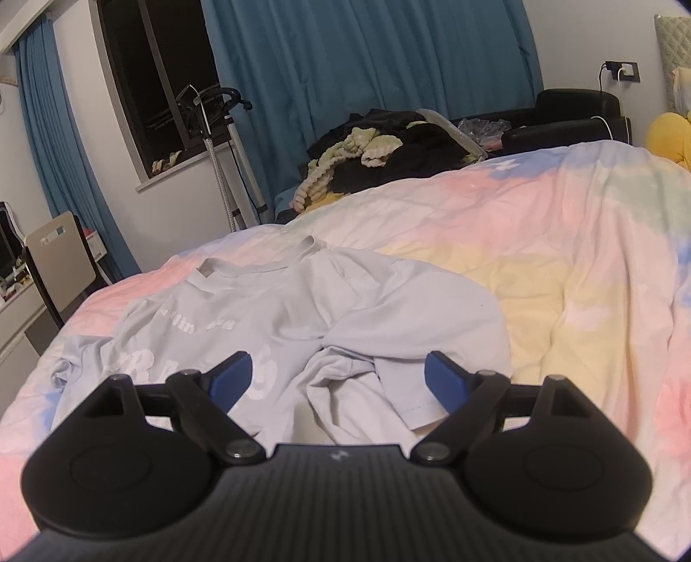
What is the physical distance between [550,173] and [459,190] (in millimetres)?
185

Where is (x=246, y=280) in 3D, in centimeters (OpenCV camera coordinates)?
(-13.9, 0.0, 47.6)

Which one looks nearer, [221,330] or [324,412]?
[324,412]

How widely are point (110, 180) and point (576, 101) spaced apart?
2510 mm

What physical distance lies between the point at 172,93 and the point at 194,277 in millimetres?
1572

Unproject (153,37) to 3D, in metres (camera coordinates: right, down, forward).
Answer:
(-1.055, -1.384, 1.211)

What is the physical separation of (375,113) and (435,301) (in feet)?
4.426

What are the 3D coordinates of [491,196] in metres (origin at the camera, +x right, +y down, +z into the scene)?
(0.241, -0.132, 0.456)

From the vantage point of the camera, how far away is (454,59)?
127.7cm

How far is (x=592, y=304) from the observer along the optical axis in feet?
0.767

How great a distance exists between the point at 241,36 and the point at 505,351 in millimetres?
1653

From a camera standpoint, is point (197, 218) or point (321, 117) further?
point (197, 218)

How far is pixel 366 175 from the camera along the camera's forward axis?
45.75 inches

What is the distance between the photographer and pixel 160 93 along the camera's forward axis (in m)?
1.422

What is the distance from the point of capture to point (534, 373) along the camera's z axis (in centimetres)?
20.0

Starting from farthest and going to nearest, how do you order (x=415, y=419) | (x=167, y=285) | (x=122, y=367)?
(x=167, y=285)
(x=122, y=367)
(x=415, y=419)

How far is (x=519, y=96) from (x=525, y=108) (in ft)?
0.271

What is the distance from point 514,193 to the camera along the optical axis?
1.443 feet

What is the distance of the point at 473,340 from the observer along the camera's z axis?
217 millimetres

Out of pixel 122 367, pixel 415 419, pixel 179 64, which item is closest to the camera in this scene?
pixel 415 419

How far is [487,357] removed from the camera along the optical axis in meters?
0.207

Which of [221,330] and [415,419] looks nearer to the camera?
[415,419]

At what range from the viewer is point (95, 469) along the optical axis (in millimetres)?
39
